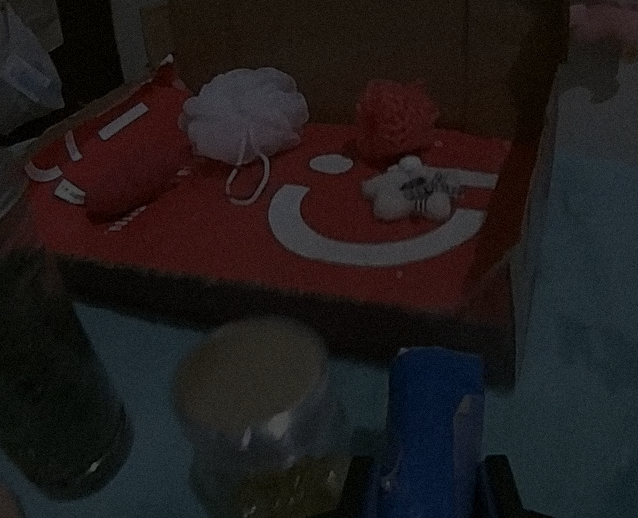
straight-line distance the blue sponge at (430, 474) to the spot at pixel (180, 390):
6 cm
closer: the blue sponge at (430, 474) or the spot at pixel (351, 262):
The blue sponge at (430, 474)
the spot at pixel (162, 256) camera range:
31 cm
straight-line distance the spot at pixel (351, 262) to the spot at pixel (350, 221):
4 cm
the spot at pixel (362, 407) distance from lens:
21 cm
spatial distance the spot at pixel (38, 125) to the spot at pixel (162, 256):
130 cm
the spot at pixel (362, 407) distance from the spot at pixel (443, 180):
17 cm
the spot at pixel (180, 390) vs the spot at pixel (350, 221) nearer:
The spot at pixel (180, 390)
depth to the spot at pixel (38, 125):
133 cm
